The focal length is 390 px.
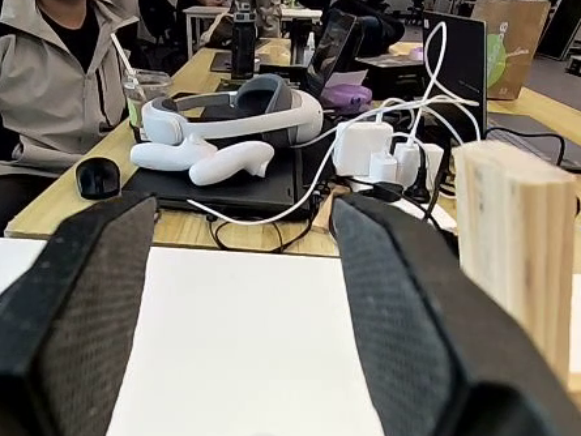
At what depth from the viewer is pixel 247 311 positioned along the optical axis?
1.226ft

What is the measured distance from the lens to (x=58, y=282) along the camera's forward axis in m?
0.058

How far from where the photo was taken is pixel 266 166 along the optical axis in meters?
0.566

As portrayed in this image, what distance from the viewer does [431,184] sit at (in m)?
0.568

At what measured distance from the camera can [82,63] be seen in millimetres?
879

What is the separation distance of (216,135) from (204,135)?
0.68 inches

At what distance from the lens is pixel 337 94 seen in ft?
3.132

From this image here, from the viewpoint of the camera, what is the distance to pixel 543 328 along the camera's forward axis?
14.4 centimetres

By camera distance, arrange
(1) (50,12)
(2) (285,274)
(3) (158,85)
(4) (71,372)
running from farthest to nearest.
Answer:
(1) (50,12) > (3) (158,85) > (2) (285,274) > (4) (71,372)

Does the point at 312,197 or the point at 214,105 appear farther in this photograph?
the point at 214,105

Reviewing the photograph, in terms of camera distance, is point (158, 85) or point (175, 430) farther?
point (158, 85)

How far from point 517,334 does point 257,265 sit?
38.2 cm

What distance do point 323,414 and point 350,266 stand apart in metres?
0.239

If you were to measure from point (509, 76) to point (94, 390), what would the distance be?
54.58 inches

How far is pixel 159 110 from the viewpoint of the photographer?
58.2 centimetres

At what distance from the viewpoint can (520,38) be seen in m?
1.153

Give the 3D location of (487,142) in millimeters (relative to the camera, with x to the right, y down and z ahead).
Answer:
(69, -27, 148)

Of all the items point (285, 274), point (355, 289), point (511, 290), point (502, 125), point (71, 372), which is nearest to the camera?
point (71, 372)

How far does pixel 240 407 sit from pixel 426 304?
27.0cm

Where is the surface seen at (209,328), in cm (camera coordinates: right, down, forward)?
(-7.2, 9.7, 35.1)

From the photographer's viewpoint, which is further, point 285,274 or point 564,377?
point 285,274

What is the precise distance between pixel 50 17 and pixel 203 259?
0.762 meters

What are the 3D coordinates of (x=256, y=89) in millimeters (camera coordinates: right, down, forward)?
(-62, -234, 699)
